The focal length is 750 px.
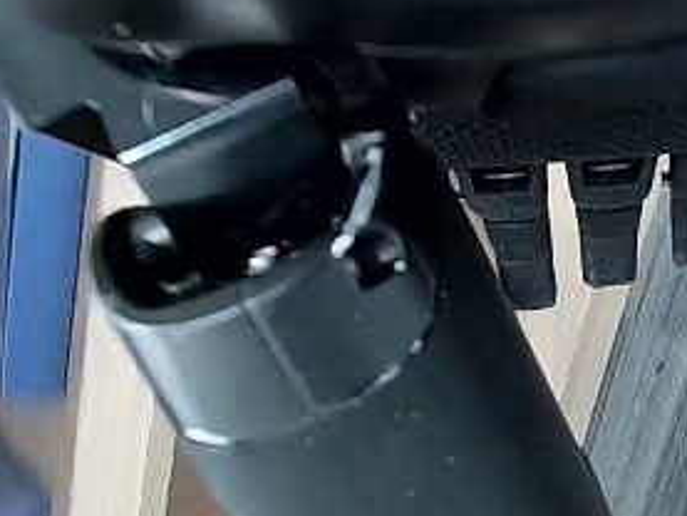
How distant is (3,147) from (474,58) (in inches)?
18.91

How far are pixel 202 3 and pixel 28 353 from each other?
0.47 metres

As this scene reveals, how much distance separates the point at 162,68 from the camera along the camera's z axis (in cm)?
6.5

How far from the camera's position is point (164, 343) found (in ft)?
0.21

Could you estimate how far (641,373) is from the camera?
70.9 centimetres

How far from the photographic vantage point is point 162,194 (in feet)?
0.22

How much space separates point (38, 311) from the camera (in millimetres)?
491

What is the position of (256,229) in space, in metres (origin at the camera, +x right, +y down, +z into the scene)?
(-0.007, -0.002, 0.068)

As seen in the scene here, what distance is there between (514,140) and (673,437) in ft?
2.27

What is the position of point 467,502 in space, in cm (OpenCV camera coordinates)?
(1.2, 2.3, 6.9)

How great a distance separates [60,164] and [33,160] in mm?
13

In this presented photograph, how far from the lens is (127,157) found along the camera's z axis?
0.07 meters

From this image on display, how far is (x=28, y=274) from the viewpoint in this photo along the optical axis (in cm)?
48.7

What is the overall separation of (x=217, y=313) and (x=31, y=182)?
17.70 inches

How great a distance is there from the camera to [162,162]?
2.64 inches

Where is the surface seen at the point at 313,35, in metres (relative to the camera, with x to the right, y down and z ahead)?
(-0.002, -0.016, 0.059)

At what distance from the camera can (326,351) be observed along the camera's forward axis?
0.06 m

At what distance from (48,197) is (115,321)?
1.459 ft
